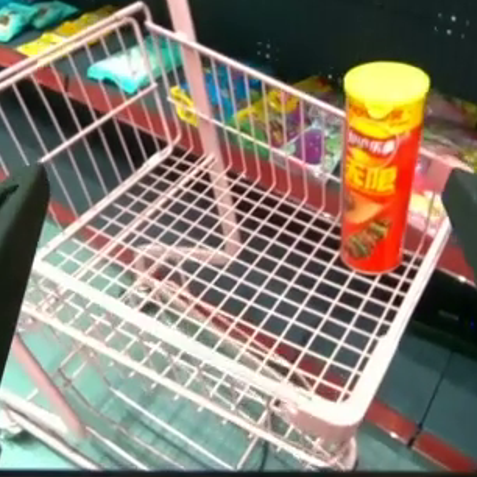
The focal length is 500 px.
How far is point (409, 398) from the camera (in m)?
0.95
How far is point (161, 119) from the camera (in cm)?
91.1
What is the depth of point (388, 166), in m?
0.45
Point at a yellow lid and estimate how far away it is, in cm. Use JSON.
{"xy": [387, 84], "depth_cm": 43.4}
